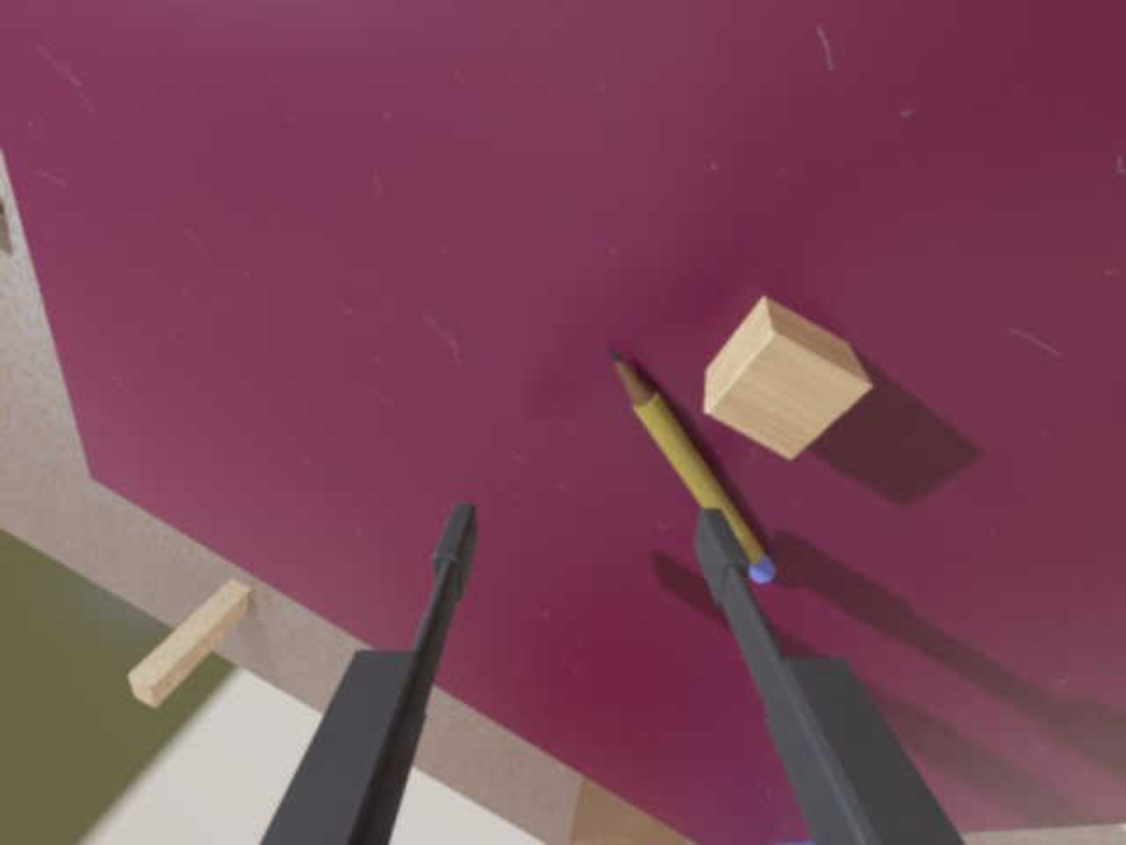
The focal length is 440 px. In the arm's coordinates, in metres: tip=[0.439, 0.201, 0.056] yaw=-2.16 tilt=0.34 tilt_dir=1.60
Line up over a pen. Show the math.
Pen: at (690, 463)
Where the gripper would land: (604, 472)
Offset right in the image ≈ 0.034 m
Offset up in the image ≈ 0.021 m
Image right, in the arm's axes = (cos(yaw), sin(yaw)) = (cos(-2.16), sin(-2.16)) = (-0.556, -0.831)
Image up, in the arm's axes = (-sin(yaw), cos(yaw)) = (0.831, -0.556)
Move = offset right · image right + offset up · image up = 0.034 · (-0.556, -0.831) + 0.021 · (0.831, -0.556) = (-0.001, -0.040) m
Goal = tip + move = (0.439, 0.201) + (-0.001, -0.040) = (0.438, 0.161) m
Distance to move = √((-0.001)² + (-0.040)²) = 0.040 m
Lined up before moving (within 0.02 m)? 0.040 ≥ 0.02, so no
